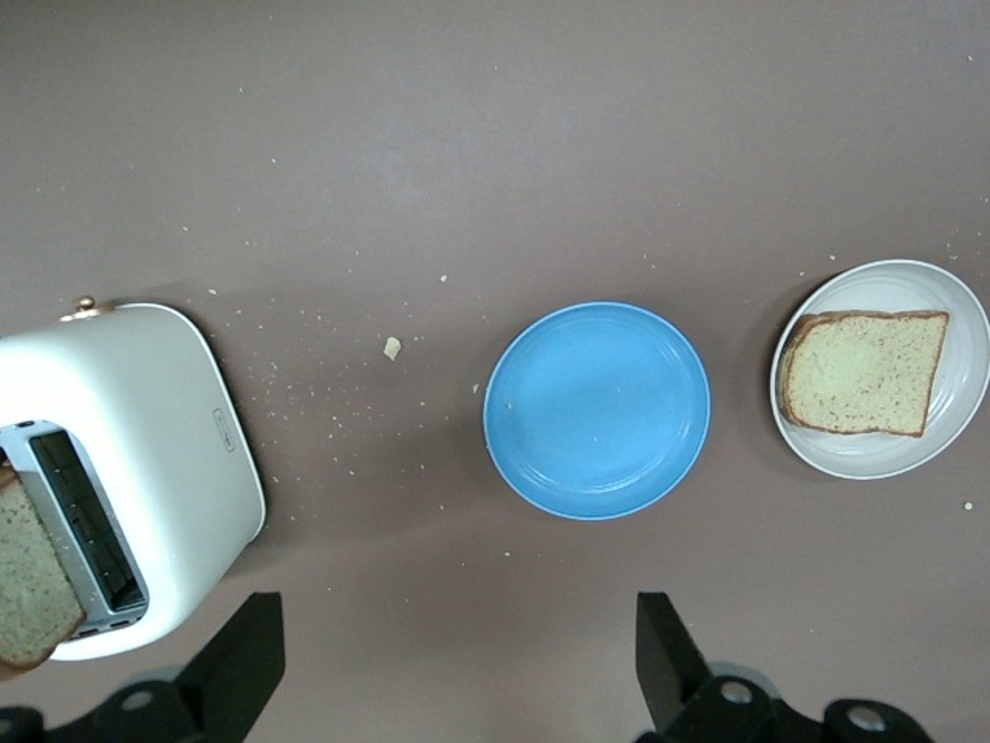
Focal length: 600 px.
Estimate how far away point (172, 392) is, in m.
0.434
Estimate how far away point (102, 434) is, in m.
0.369
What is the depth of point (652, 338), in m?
0.519
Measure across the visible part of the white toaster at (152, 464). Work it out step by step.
Physical span: about 15.7 cm
Opposite edges: (30, 495), (244, 441)
Apparent span = sqrt((244 - 30)^2 + (495 - 441)^2) = 221 px
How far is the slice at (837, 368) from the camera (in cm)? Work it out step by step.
Physical span: about 13.7 cm
Opposite edges: (781, 366), (932, 374)
Apparent span = sqrt((932 - 781)^2 + (374 - 366)^2) = 151 px
Depth = focal length * physical span / apparent span = 600 * 13.7 / 151 = 54.4 cm
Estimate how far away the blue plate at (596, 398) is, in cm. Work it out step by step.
Physical span: about 19.8 cm
Opposite edges: (484, 410), (709, 410)
Apparent span = 709 - 484 = 225 px
Depth = focal length * physical span / apparent span = 600 * 19.8 / 225 = 52.8 cm
